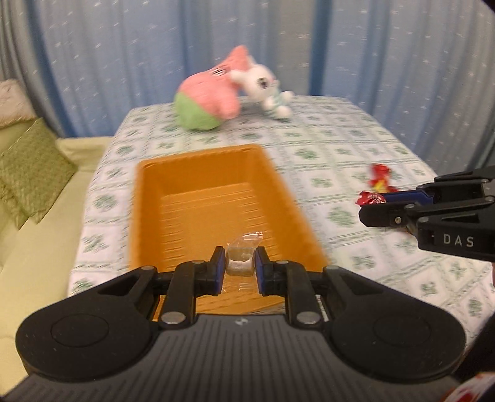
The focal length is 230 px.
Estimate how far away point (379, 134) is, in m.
0.571
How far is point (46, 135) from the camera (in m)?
0.817
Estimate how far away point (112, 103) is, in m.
0.904
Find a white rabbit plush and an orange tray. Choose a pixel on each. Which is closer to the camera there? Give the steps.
White rabbit plush: pixel (258, 81), depth ~ 51.6 cm
Orange tray: pixel (195, 201), depth ~ 38.2 cm
Depths: 38.2 < 51.6
Answer: orange tray
